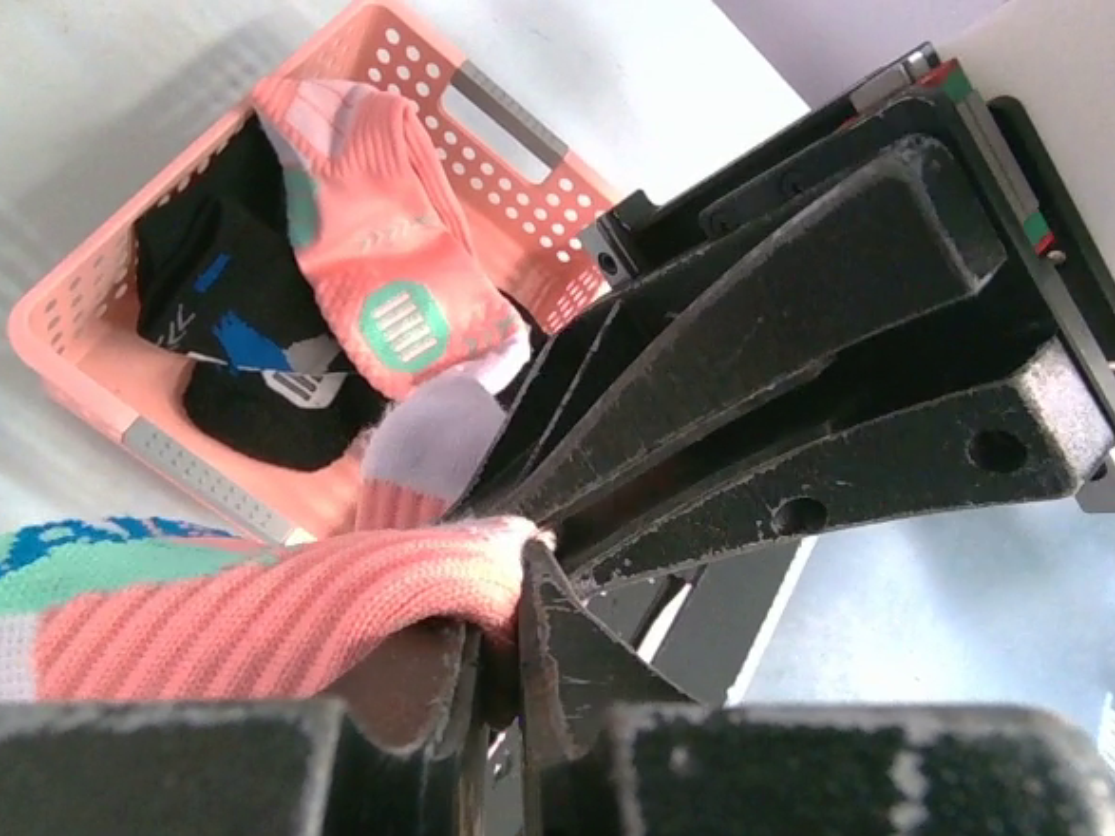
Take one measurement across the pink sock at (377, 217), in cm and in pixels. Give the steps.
Real span ≈ 9.0 cm
Edges: (297, 257), (447, 183)
Span in pixels = sqrt((447 - 297)^2 + (257 - 183)^2) = 167 px
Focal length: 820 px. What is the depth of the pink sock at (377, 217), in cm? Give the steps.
Depth = focal length * real span / span in pixels = 820 * 9.0 / 167 = 44.2 cm
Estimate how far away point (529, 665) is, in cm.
8.9
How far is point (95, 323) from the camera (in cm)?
40.4
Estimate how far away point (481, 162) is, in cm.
51.1
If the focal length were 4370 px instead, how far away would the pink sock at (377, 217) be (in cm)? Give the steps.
Depth = focal length * real span / span in pixels = 4370 * 9.0 / 167 = 235.5 cm
